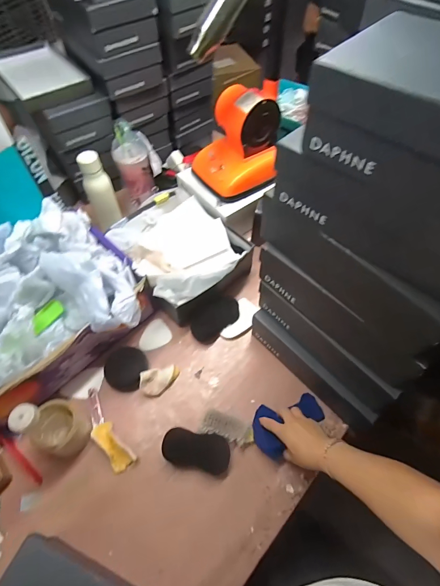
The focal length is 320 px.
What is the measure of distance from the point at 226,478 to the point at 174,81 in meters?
1.000

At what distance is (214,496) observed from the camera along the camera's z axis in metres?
0.591

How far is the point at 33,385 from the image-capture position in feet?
2.006

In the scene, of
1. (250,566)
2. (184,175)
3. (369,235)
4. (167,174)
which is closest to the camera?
(369,235)

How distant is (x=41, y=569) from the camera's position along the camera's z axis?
1.510 ft

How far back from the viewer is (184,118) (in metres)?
1.017

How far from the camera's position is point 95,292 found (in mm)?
594

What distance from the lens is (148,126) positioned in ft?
3.055

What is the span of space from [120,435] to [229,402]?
9.11 inches

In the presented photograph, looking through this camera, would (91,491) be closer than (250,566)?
No

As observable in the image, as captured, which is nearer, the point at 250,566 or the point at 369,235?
the point at 369,235

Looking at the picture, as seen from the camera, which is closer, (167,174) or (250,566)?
(250,566)

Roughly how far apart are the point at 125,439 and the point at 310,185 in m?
0.577

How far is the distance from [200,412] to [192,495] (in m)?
0.147

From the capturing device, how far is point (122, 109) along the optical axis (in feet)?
2.817

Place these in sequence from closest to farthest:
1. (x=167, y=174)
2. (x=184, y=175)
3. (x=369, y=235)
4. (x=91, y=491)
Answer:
1. (x=369, y=235)
2. (x=91, y=491)
3. (x=184, y=175)
4. (x=167, y=174)

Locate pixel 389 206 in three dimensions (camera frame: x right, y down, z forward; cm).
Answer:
(18.3, -9.4, 34.2)

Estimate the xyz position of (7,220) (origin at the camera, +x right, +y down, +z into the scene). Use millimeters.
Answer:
(-442, -151, 661)

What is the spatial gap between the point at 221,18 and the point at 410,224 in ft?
1.711

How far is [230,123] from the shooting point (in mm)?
797

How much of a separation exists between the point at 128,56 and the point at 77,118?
0.644 feet

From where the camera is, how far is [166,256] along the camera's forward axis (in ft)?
2.991

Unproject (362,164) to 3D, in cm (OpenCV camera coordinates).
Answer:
(14.5, -13.1, 32.3)
